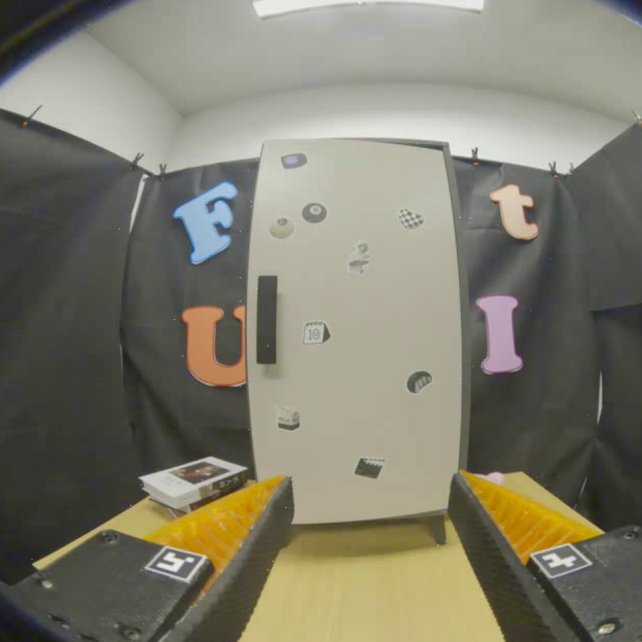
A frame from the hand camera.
Judging by the image, how wide do you think the shoe cabinet is? [centimetres] -> 34.6 centimetres.
Between the shoe cabinet near (x=356, y=329) and the dark handle near (x=266, y=319), what's the distance? [centimetres] -> 13.8 centimetres.
